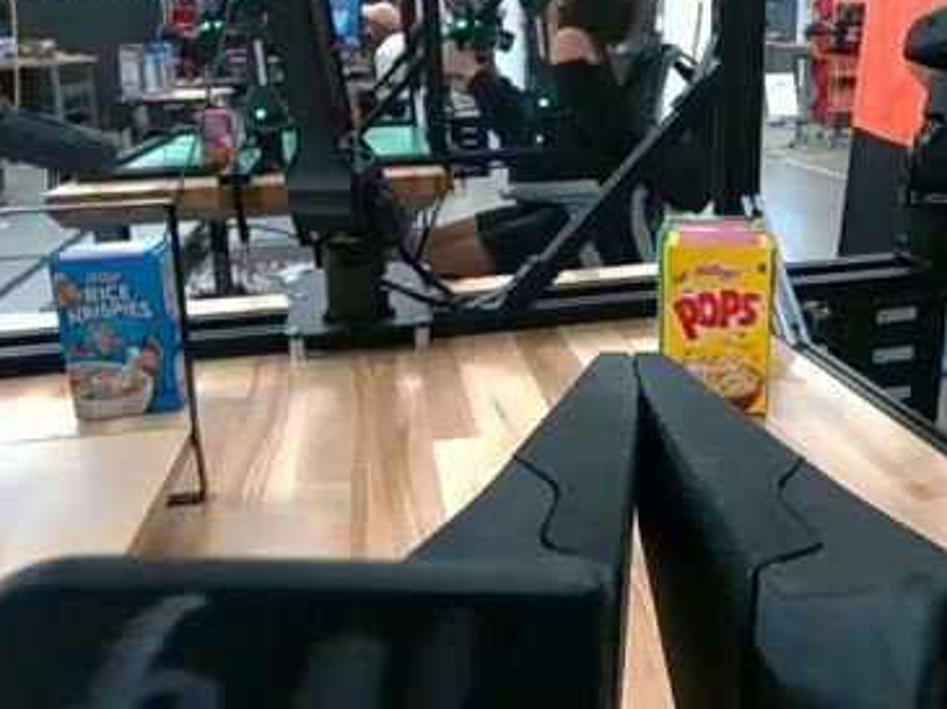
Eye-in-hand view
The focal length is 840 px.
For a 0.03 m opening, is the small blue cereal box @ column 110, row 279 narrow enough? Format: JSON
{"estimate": false}

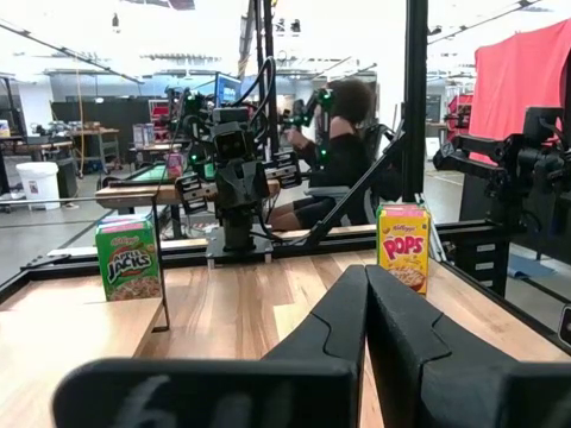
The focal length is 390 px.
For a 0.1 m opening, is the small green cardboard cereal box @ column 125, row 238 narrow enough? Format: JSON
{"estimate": true}

